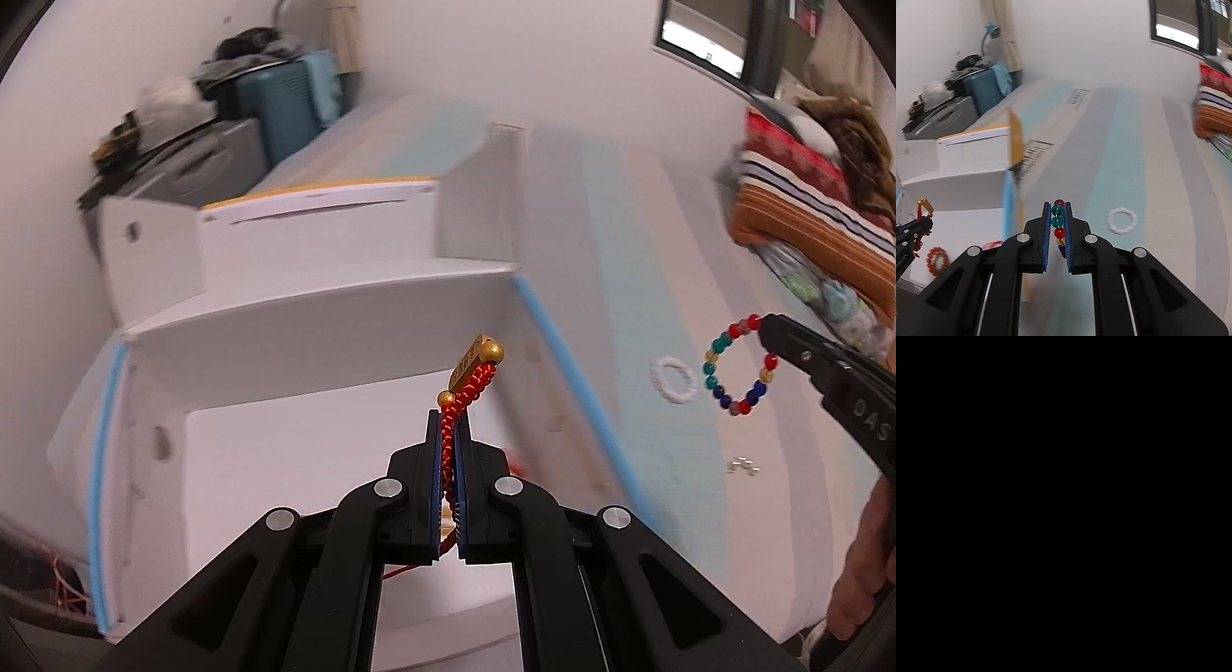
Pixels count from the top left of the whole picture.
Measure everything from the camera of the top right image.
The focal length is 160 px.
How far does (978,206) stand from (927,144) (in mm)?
319

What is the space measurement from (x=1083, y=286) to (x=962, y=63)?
4.081ft

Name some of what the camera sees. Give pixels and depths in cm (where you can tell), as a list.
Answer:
- red bead bracelet (937, 260)
- white bead ring (1121, 220)
- white box (951, 186): 29.0 cm
- multicoloured bead bracelet (1058, 219)
- red cord bracelet (924, 206)

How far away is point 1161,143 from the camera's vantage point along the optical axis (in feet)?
1.836

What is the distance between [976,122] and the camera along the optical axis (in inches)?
32.21

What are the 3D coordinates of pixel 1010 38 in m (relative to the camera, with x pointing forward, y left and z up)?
(0.824, 0.382, 0.950)

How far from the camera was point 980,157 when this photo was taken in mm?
492

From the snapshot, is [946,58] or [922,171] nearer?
[922,171]

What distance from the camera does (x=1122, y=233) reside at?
303 millimetres

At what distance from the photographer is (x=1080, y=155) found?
20.28 inches

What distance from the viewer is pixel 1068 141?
58.3 centimetres

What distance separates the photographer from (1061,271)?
25.3 centimetres

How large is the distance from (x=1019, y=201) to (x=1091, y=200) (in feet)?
0.560

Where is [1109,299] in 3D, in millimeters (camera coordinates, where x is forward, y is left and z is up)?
(38, -16, -44)

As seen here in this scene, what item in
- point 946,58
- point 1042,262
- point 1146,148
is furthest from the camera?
point 946,58

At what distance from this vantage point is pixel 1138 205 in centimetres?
35.8

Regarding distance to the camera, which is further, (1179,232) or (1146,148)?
(1146,148)

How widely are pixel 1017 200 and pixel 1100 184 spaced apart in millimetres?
222
